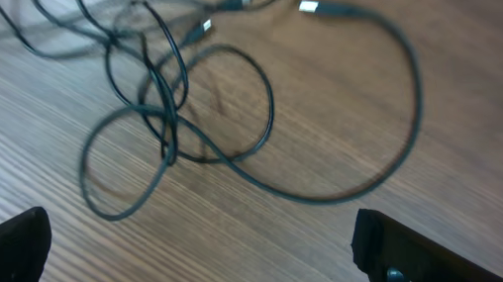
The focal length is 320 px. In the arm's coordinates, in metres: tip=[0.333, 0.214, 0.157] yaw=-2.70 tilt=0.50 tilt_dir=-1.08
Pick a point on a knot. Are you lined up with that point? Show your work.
Knot: pixel (162, 113)
Spot straight below the gripper: (212, 166)
Offset right in the picture ≈ -0.041 m
Offset up in the picture ≈ 0.042 m
Picture right, in the arm's axes = (cos(yaw), sin(yaw)) = (cos(-2.70), sin(-2.70)) = (-0.904, -0.427)
Picture up, in the arm's axes = (-sin(yaw), cos(yaw)) = (0.427, -0.904)
Move = offset right × picture right + offset up × picture up = -0.041 × (-0.904, -0.427) + 0.042 × (0.427, -0.904) = (0.055, -0.020) m
Target = tip + move = (0.333, 0.214) + (0.055, -0.020) = (0.388, 0.194) m
Length of the move = √(0.055² + (-0.020)²) = 0.059 m
Lined up (within 0.02 m)? 0.059 ≥ 0.02, so no
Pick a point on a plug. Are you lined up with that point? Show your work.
Plug: pixel (309, 6)
Spot straight below the gripper: (212, 166)
Offset right in the picture ≈ 0.076 m
Offset up in the picture ≈ 0.129 m
Picture right, in the arm's axes = (cos(yaw), sin(yaw)) = (cos(-2.70), sin(-2.70)) = (-0.904, -0.427)
Picture up, in the arm's axes = (-sin(yaw), cos(yaw)) = (0.427, -0.904)
Move = offset right × picture right + offset up × picture up = 0.076 × (-0.904, -0.427) + 0.129 × (0.427, -0.904) = (-0.014, -0.149) m
Target = tip + move = (0.333, 0.214) + (-0.014, -0.149) = (0.319, 0.065) m
Length of the move = √((-0.014)² + (-0.149)²) = 0.150 m
Lined up (within 0.02 m)? 0.150 ≥ 0.02, so no
